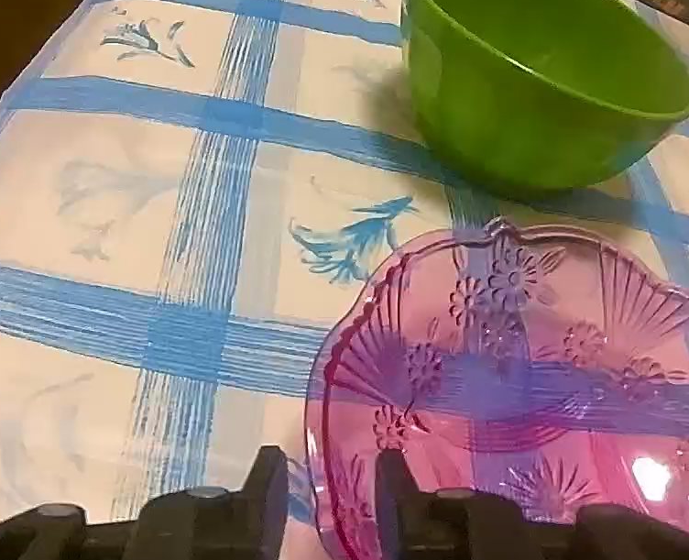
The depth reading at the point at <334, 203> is 28 centimetres.
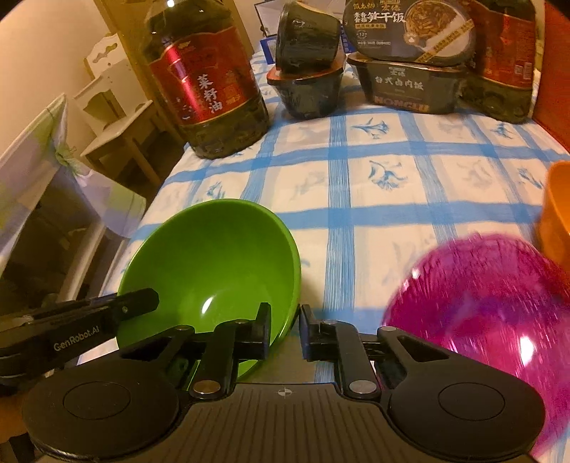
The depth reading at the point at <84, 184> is 59 centimetres.
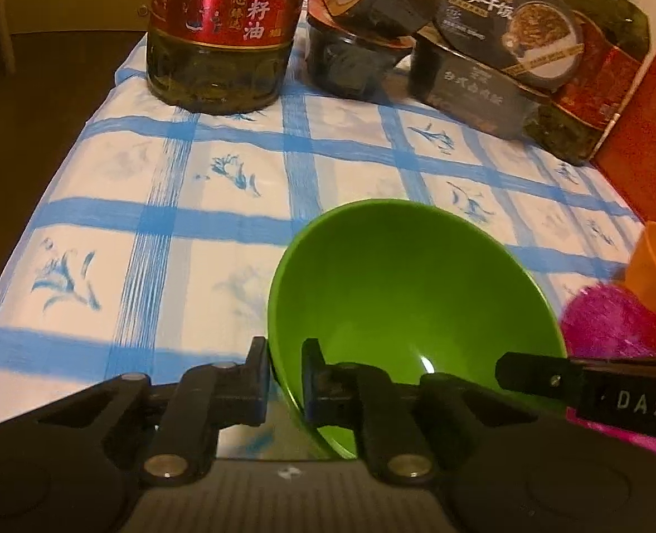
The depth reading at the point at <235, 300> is 26 centimetres.
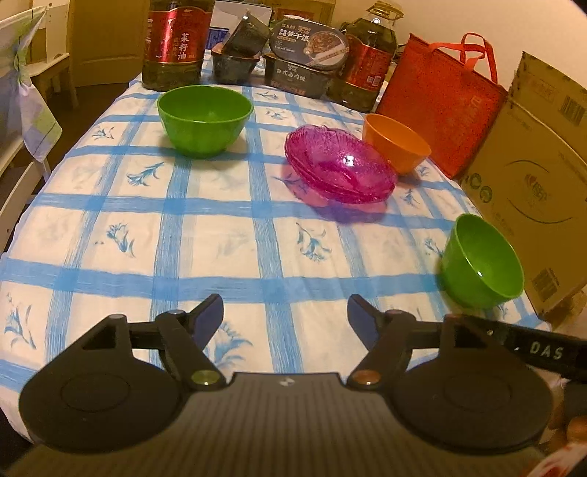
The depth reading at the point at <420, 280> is 35 centimetres.
